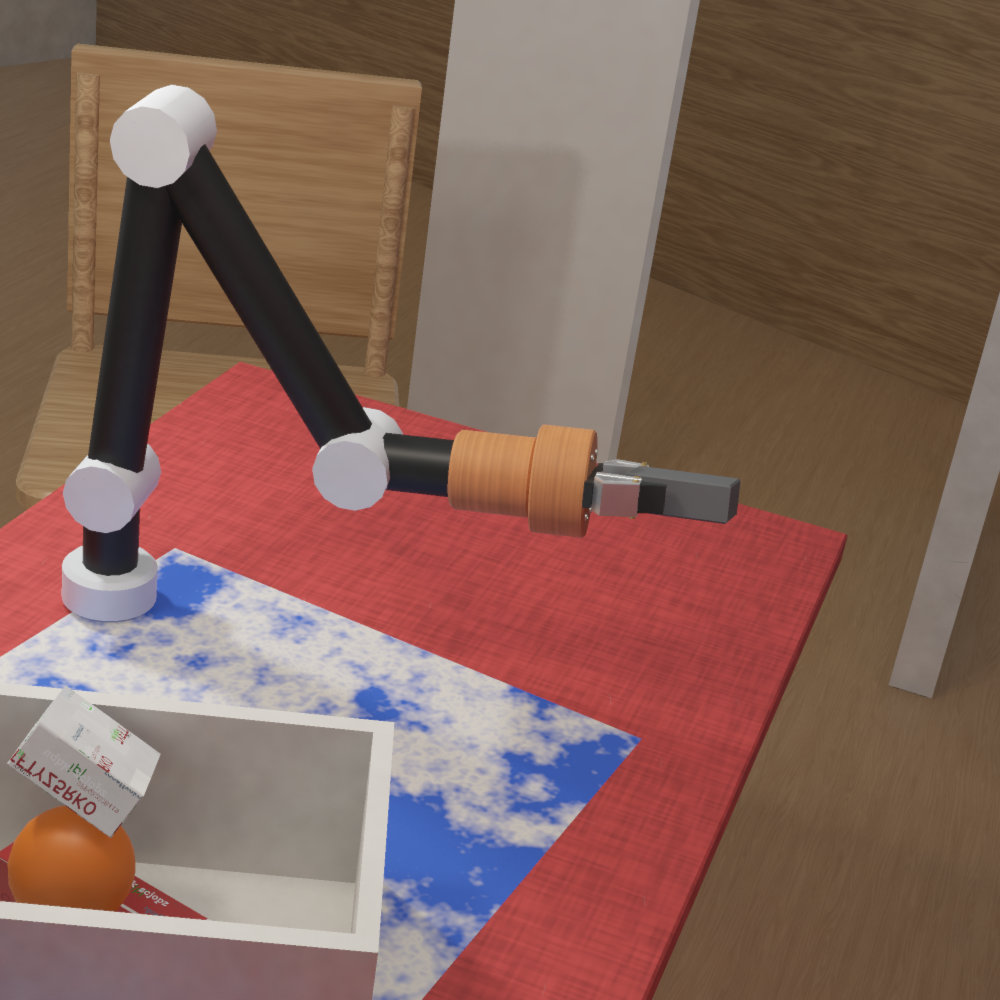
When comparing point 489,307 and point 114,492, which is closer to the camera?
point 114,492

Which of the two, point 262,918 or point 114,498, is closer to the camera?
point 262,918

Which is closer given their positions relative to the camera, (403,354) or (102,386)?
(102,386)

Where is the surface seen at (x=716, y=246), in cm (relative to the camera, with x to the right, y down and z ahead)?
(49.2, -57.7, 398.4)

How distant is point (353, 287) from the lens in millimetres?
2261

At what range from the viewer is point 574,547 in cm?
153.2

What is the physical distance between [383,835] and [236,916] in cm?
15.2

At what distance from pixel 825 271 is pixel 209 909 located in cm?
299.0

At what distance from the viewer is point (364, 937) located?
2.931ft

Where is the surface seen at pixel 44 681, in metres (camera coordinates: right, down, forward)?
(-0.326, 0.130, 1.255)

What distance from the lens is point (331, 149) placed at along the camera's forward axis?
7.124ft

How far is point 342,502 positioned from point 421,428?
0.457 m

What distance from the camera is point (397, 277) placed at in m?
2.260

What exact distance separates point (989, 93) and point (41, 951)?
9.952 ft

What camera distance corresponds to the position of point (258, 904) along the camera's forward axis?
1075 millimetres

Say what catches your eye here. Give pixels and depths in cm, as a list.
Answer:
- box (86, 761): 94.3 cm

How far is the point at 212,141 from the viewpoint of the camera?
1.204 metres

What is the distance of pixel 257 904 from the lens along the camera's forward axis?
1.075 meters
